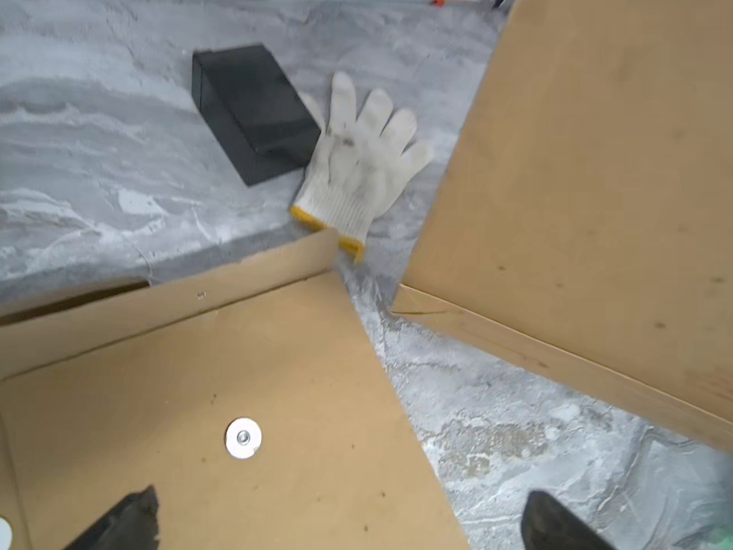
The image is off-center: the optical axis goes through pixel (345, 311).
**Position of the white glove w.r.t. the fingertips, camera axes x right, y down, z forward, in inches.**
(0.9, -6.8, 12.1)

